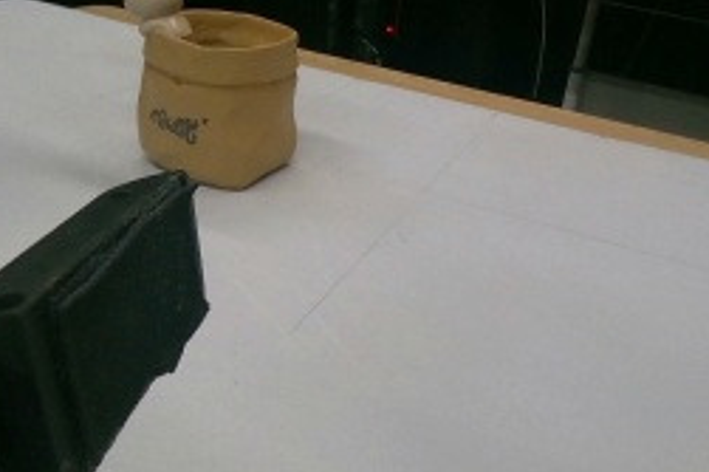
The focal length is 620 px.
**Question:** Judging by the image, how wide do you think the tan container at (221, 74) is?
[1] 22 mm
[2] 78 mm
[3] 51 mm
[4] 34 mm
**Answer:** 2

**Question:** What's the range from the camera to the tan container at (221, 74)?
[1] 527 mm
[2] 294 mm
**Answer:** 2

